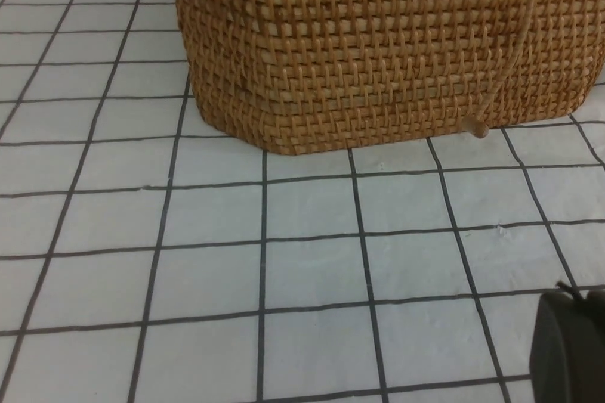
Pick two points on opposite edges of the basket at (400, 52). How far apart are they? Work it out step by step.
Real size ≈ 23.8 cm
Edge pixels: (189, 64), (602, 64)
Size in pixels = 602 − 189 = 413 px
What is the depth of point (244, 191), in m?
0.280
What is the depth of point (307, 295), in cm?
23.9
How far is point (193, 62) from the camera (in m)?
0.292
